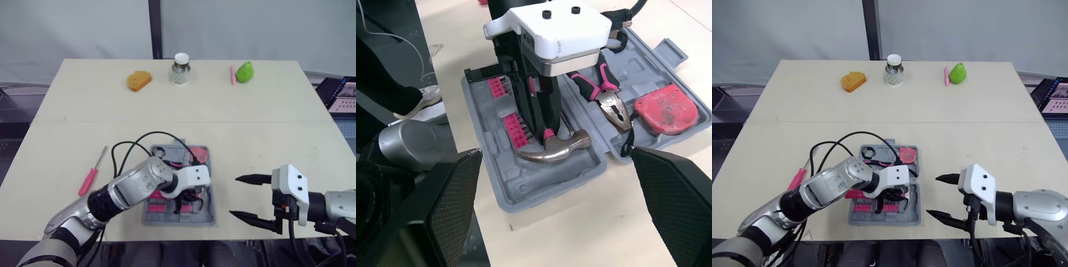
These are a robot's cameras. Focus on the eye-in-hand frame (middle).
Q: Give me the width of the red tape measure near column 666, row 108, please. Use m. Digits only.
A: 0.058
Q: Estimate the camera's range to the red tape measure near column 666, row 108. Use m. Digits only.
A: 0.238
